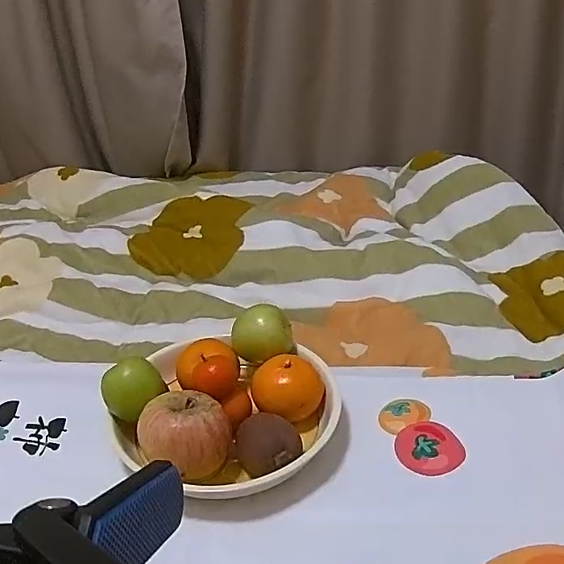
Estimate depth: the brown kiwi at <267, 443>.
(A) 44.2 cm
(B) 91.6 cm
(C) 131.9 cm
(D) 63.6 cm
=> (A) 44.2 cm
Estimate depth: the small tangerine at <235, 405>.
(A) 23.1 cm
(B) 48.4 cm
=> (B) 48.4 cm
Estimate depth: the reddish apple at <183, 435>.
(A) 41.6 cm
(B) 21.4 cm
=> (A) 41.6 cm
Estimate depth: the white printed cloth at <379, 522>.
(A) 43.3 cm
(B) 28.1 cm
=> (A) 43.3 cm
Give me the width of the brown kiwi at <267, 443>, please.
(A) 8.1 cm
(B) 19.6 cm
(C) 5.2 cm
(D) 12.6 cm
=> (C) 5.2 cm
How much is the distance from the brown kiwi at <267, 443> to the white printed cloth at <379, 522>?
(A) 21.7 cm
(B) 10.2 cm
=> (B) 10.2 cm
